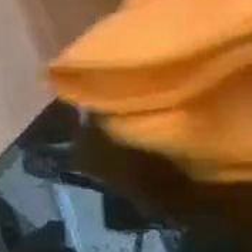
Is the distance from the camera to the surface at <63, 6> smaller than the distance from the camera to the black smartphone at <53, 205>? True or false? false
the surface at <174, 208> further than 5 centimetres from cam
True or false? true
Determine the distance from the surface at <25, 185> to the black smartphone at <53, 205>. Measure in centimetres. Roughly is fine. Approximately 1 centimetre.
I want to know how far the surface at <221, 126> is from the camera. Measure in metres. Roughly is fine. Its depth is about 0.10 metres.
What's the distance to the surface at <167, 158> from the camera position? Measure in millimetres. Looks like 108 millimetres.
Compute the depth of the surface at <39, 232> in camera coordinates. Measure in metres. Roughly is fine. Around 0.10 metres.
